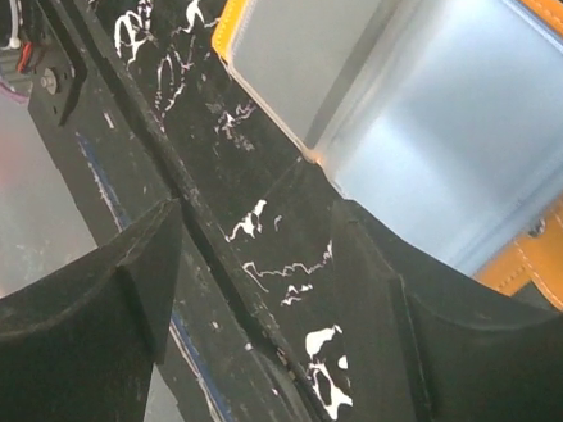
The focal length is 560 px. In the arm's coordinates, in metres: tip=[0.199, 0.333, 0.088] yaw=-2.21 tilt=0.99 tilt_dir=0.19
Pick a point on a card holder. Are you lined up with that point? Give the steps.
Card holder: at (478, 118)
Spot straight below the gripper: (386, 162)
Gap right in the picture ≈ 0.032 m
Gap up in the picture ≈ 0.021 m
Picture right, in the arm's axes = (cos(yaw), sin(yaw)) = (cos(-2.21), sin(-2.21)) = (-0.597, -0.803)
Picture up, in the arm's axes = (-sin(yaw), cos(yaw)) = (0.803, -0.597)
Move = gap right · picture right + gap up · picture up = 0.032 · (-0.597, -0.803) + 0.021 · (0.803, -0.597) = (-0.002, -0.038) m
Target = tip + move = (0.199, 0.333) + (-0.002, -0.038) = (0.197, 0.295) m
Distance to move = √((-0.002)² + (-0.038)²) = 0.038 m
Lined up (within 0.02 m)? 0.038 ≥ 0.02, so no
